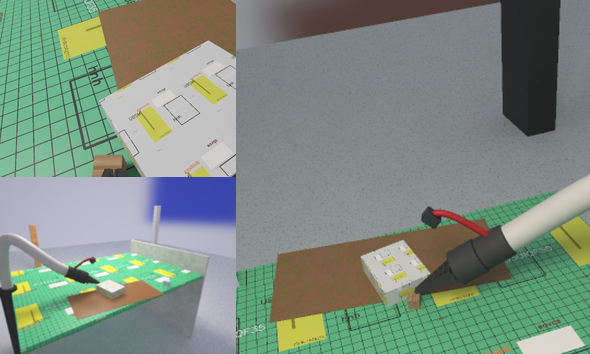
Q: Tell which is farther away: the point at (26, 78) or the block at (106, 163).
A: the point at (26, 78)
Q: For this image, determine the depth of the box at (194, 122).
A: ~142 mm
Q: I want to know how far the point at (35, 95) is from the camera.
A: ~248 mm
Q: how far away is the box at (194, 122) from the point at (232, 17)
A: ~223 mm
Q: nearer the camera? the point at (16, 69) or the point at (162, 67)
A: the point at (162, 67)
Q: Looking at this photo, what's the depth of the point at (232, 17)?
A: ~277 mm
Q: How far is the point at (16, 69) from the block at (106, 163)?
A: ~226 mm
